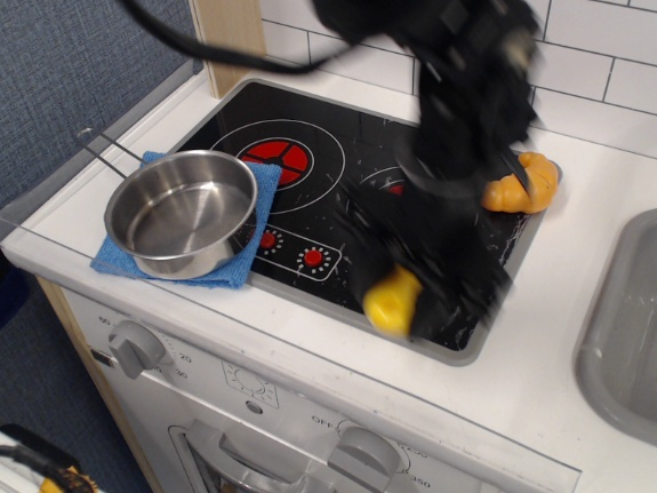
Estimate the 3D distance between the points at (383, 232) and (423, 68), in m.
0.100
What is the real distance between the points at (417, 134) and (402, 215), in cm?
4.7
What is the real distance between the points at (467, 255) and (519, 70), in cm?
10.1
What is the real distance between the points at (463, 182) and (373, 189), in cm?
6.9
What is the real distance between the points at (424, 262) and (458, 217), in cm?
3.1
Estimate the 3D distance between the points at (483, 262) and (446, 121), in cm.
7.9
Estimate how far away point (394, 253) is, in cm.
36.8
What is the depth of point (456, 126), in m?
0.292
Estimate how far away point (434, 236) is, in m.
0.334
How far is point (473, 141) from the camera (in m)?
0.302
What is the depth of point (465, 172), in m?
0.314
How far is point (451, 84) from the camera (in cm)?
30.3
